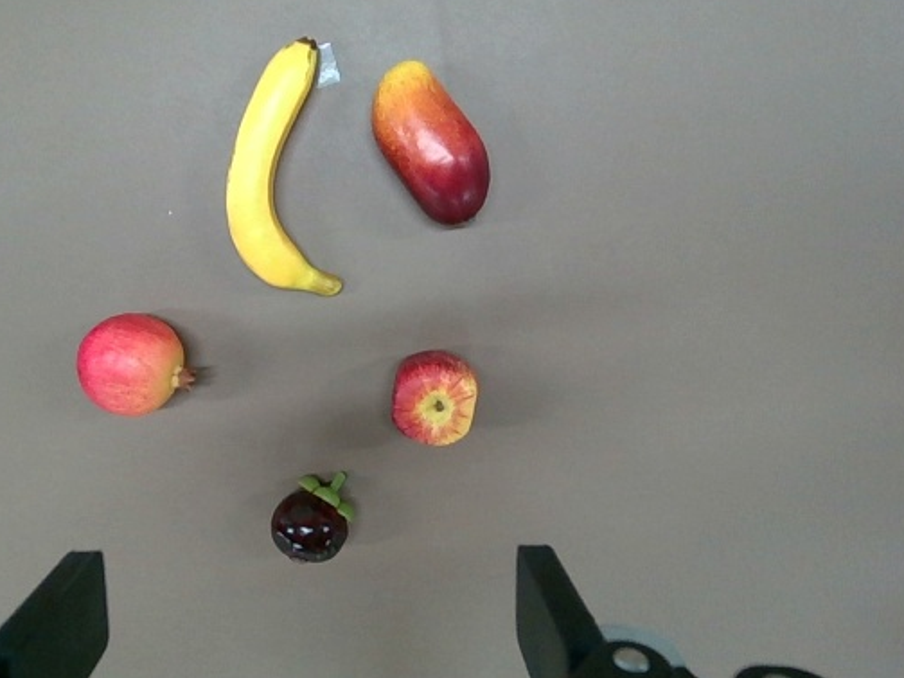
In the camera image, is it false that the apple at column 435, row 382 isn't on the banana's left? no
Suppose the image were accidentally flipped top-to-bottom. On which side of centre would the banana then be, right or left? left
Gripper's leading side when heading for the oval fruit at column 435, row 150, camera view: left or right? right
